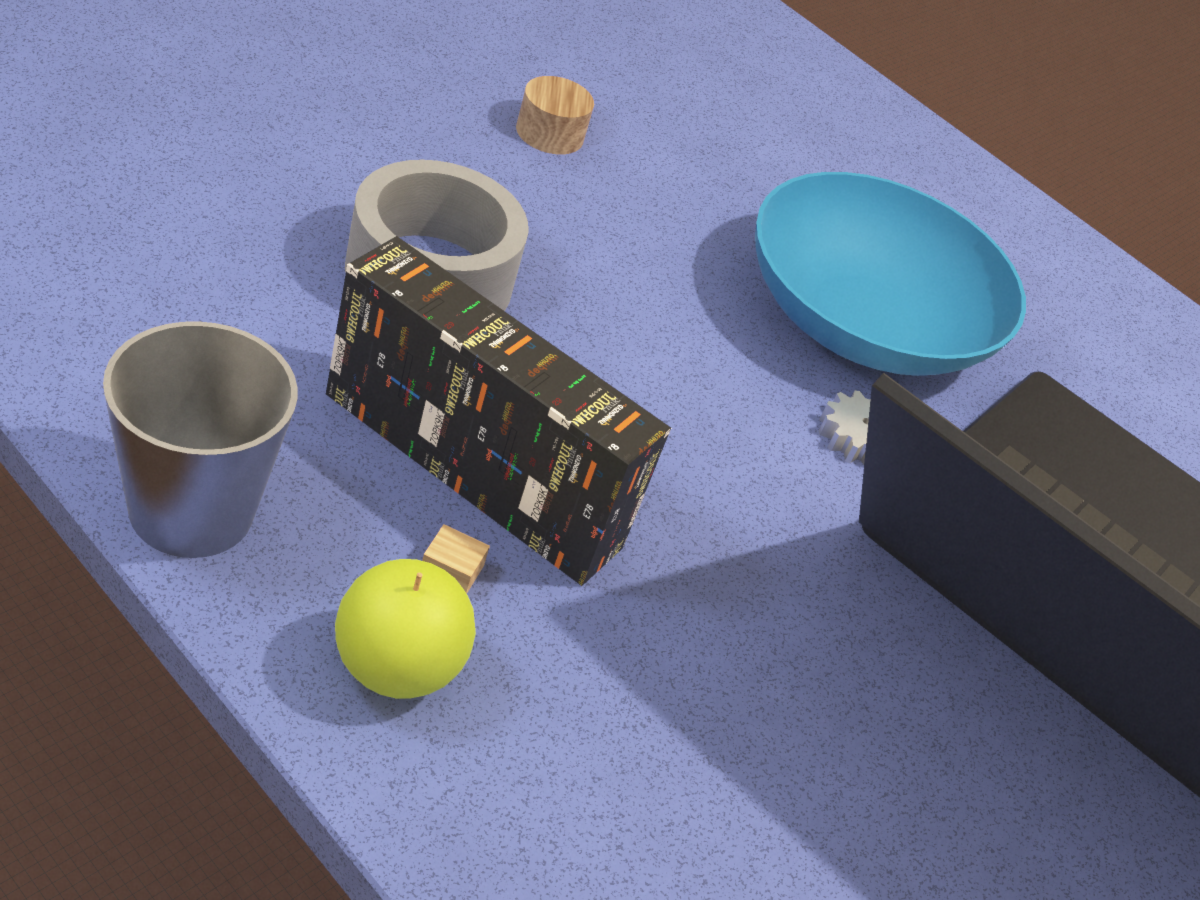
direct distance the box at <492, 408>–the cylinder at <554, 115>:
33.2 centimeters.
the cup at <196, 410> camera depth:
72.7 centimeters.
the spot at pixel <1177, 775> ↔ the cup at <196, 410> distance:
52.6 centimeters.
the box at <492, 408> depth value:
73.3 centimeters.
